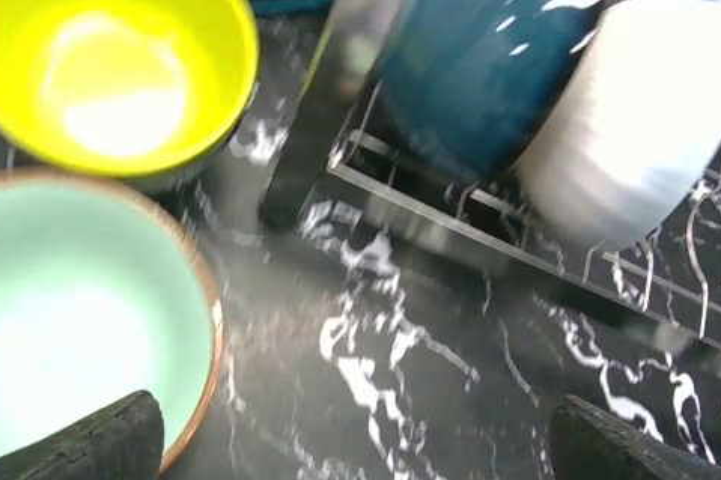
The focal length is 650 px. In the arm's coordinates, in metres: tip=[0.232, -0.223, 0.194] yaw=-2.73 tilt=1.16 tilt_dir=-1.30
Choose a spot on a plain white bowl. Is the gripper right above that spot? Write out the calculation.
Plain white bowl: at (613, 161)
Going straight down, the gripper lands at: (243, 455)
Gap right in the image ≈ 0.129 m
Gap up in the image ≈ 0.115 m
Image right, in the arm's axes = (cos(yaw), sin(yaw)) = (cos(-2.73), sin(-2.73)) = (-0.916, -0.400)
Image up, in the arm's axes = (-sin(yaw), cos(yaw)) = (0.400, -0.916)
Move = gap right · image right + gap up · image up = 0.129 · (-0.916, -0.400) + 0.115 · (0.400, -0.916) = (-0.072, -0.157) m
New position = tip + move = (0.232, -0.223) + (-0.072, -0.157) = (0.160, -0.380) m
Distance to move = √((-0.072)² + (-0.157)²) = 0.173 m
Lined up (within 0.02 m)? 0.173 ≥ 0.02, so no
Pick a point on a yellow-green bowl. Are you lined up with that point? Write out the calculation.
Yellow-green bowl: at (103, 48)
Going straight down, the gripper lands at: (243, 455)
Gap right in the image ≈ -0.080 m
Gap up in the image ≈ 0.178 m
Image right, in the arm's axes = (cos(yaw), sin(yaw)) = (cos(-2.73), sin(-2.73)) = (-0.916, -0.400)
Image up, in the arm's axes = (-sin(yaw), cos(yaw)) = (0.400, -0.916)
Move = gap right · image right + gap up · image up = -0.080 · (-0.916, -0.400) + 0.178 · (0.400, -0.916) = (0.144, -0.131) m
New position = tip + move = (0.232, -0.223) + (0.144, -0.131) = (0.376, -0.354) m
Distance to move = √(0.144² + (-0.131)²) = 0.195 m
Lined up (within 0.02 m)? 0.195 ≥ 0.02, so no
